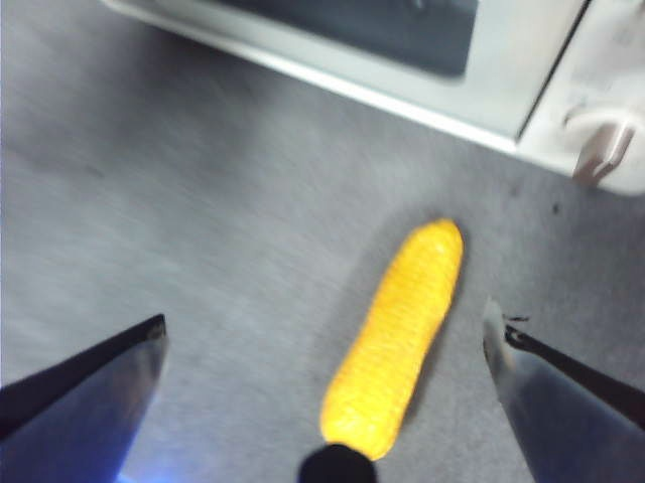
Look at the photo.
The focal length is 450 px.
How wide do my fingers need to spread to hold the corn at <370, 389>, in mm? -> The corn at <370, 389>: about 34 mm.
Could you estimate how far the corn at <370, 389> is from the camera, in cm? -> Its depth is about 22.4 cm.
